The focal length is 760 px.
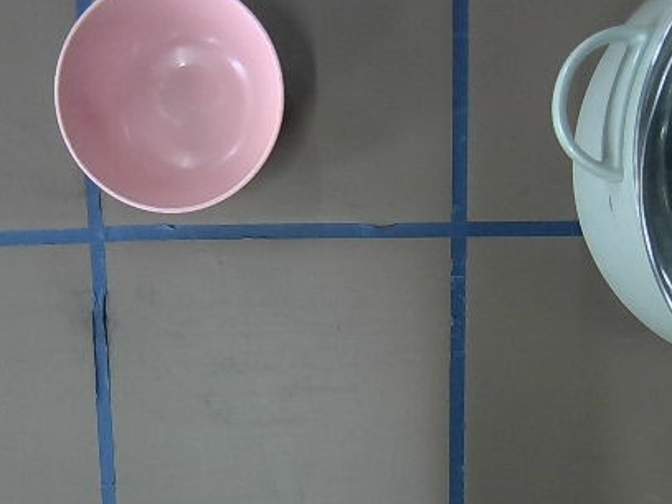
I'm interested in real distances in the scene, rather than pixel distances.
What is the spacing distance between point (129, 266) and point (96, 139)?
0.291 feet

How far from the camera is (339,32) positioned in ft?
1.619

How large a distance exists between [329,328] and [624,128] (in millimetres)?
227

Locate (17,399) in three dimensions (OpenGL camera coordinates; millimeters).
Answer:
(-219, -101, -525)

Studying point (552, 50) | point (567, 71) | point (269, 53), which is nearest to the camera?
point (567, 71)

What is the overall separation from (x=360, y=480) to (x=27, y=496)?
0.769 ft

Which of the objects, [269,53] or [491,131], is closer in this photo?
[269,53]

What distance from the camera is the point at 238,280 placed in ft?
1.665

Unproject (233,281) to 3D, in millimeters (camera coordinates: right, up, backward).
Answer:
(-68, -20, -508)

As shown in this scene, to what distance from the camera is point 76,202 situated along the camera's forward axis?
514 mm

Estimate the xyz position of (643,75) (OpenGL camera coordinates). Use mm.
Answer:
(141, 81, -354)

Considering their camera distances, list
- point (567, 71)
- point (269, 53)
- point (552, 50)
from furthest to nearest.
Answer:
1. point (552, 50)
2. point (269, 53)
3. point (567, 71)

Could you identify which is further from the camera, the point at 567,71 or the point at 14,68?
the point at 14,68

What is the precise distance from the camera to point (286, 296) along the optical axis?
50.5 centimetres

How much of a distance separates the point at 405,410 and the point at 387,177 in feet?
0.506

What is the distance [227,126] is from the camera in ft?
1.619

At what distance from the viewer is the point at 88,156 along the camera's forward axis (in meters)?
0.459

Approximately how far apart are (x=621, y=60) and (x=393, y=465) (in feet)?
0.942

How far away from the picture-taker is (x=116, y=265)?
0.514m

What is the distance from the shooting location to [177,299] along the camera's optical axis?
20.14 inches

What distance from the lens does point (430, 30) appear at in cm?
48.9

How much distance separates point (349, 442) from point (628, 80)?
11.18 inches

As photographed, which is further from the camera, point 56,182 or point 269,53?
point 56,182
